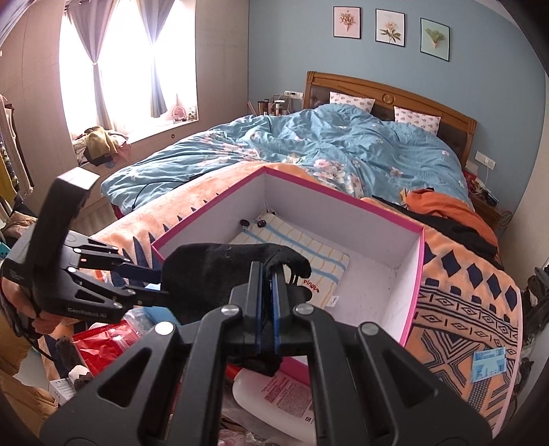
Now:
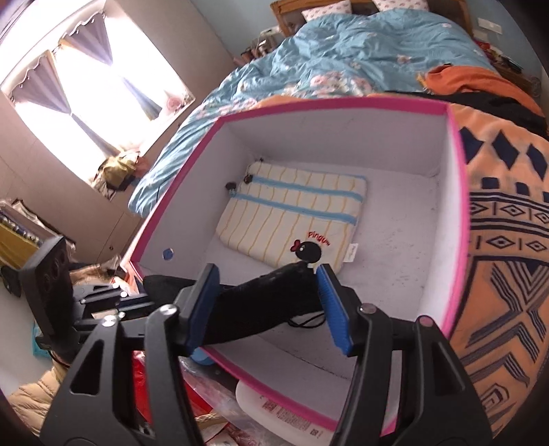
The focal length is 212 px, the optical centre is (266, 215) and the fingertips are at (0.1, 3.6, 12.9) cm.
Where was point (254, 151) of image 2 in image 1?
[269, 204]
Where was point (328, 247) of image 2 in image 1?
[317, 294]
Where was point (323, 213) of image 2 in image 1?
[317, 270]
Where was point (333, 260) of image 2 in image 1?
[319, 302]
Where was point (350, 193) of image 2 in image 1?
[339, 263]
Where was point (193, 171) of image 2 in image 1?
[229, 197]
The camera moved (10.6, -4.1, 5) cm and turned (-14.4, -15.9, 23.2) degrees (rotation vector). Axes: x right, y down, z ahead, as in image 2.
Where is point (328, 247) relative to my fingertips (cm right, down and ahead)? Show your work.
In image 1: (317, 294)
Lens distortion: too large to triangulate
Depth: about 20.5 cm
Right of the camera: about 6.3 cm
Down from the camera: about 3.3 cm
From the fingertips = (right, down, depth) - fingertips = (6.3, 3.3, 20.5) - (0.1, 3.6, 12.9) = (6.2, -0.3, 7.6) cm
Between the fingers? no
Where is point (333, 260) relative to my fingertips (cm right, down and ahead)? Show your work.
In image 1: (319, 302)
Lens distortion: too large to triangulate
Depth: about 19.6 cm
Right of the camera: about 6.5 cm
Down from the camera: about 4.4 cm
From the fingertips = (right, down, depth) - fingertips = (6.5, 4.4, 19.6) - (0.1, 3.6, 12.9) = (6.4, 0.8, 6.7) cm
Between the fingers? no
